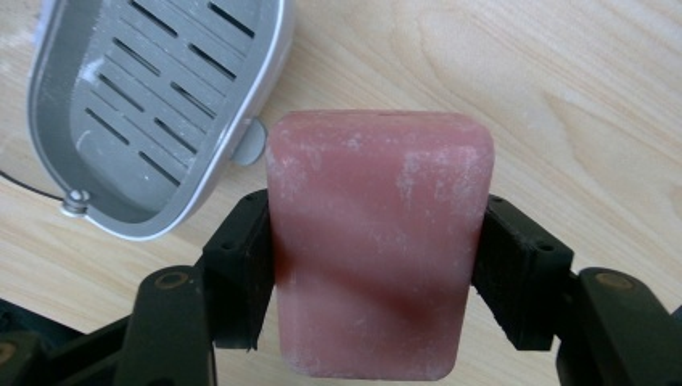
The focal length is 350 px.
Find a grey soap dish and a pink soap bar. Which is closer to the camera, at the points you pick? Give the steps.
Grey soap dish: at (156, 69), depth ~ 13.5 cm
Pink soap bar: at (380, 172), depth ~ 7.6 cm
Depths: 7.6 < 13.5
Answer: pink soap bar
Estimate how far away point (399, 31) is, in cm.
15.7
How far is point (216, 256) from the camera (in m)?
0.07
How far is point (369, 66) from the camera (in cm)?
16.2
